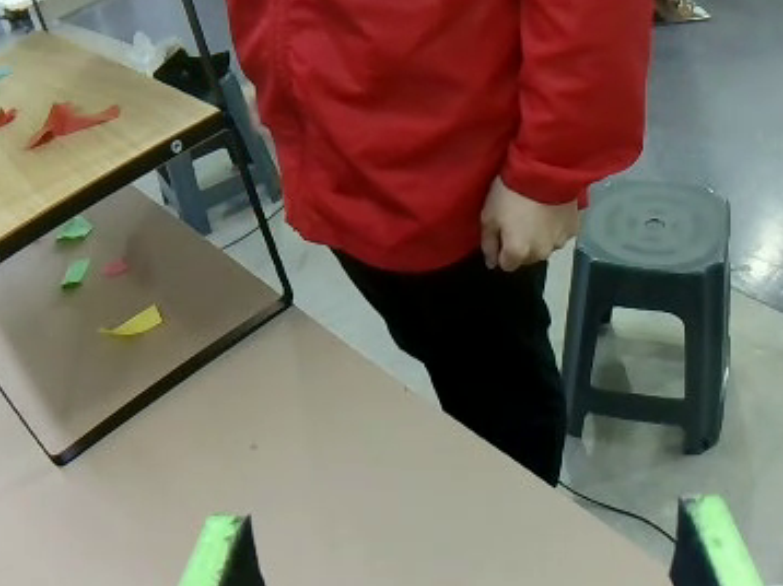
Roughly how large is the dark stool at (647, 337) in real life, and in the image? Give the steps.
Actual span ≈ 43.2 cm
Opposite edges: (639, 420), (663, 185)
Span in pixels = √((663 − 639)² + (420 − 185)²) = 236 px
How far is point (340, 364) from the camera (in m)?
0.520
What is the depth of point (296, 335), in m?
0.549
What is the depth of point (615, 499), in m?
1.351
